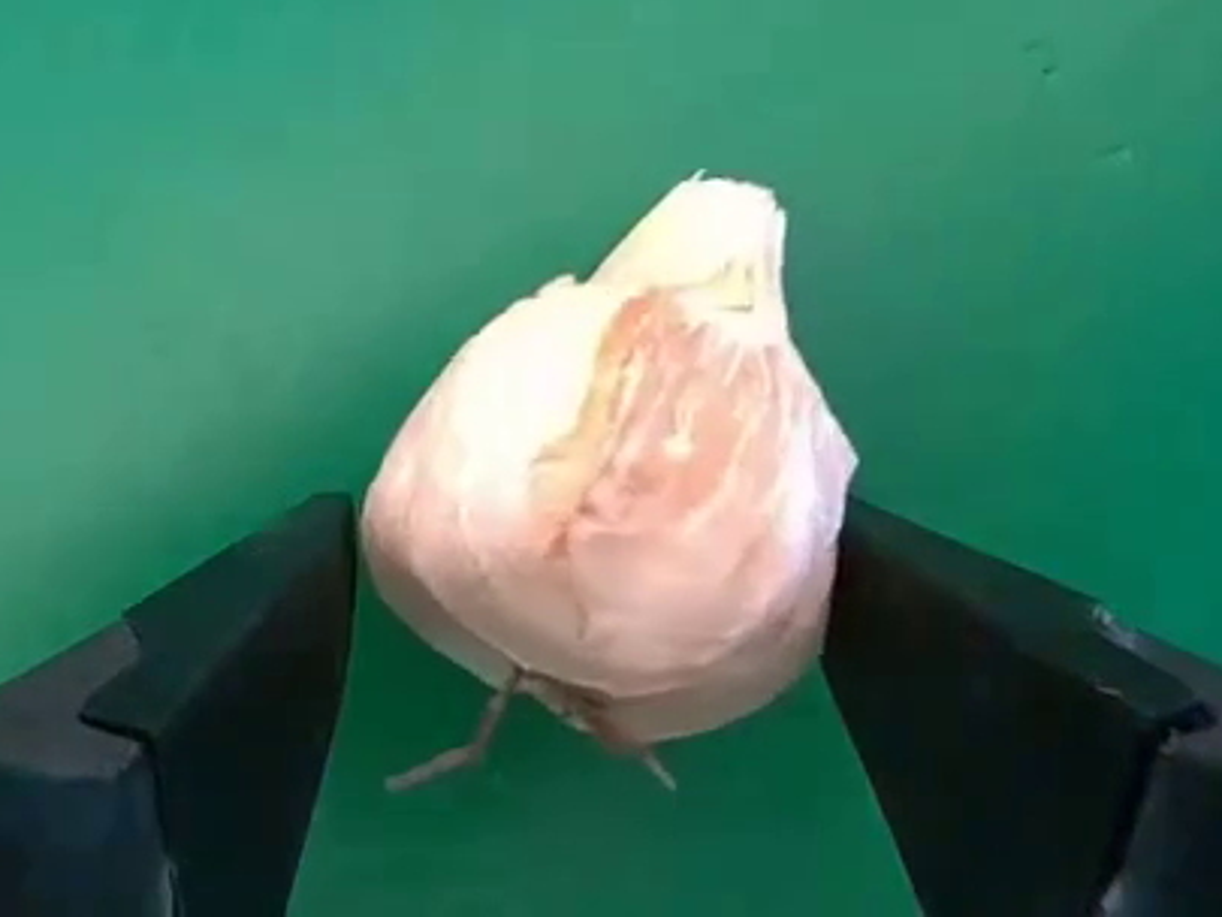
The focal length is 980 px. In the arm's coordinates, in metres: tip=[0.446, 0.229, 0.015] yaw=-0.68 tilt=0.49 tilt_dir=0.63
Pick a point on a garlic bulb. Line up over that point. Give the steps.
Garlic bulb: at (607, 484)
Going straight down, the gripper lands at: (578, 555)
Error right in the image ≈ -0.003 m
Error up in the image ≈ 0.007 m
Image right, in the arm's axes = (cos(yaw), sin(yaw)) = (cos(-0.68), sin(-0.68)) = (0.778, -0.629)
Image up, in the arm's axes = (-sin(yaw), cos(yaw)) = (0.629, 0.778)
Move = error right × image right + error up × image up = -0.003 × (0.778, -0.629) + 0.007 × (0.629, 0.778) = (0.002, 0.007) m
Target = tip + move = (0.446, 0.229) + (0.002, 0.007) = (0.448, 0.236) m
Length of the move = √(0.002² + 0.007²) = 0.007 m
Lined up before moving (within 0.02 m)? 0.007 < 0.02, so yes
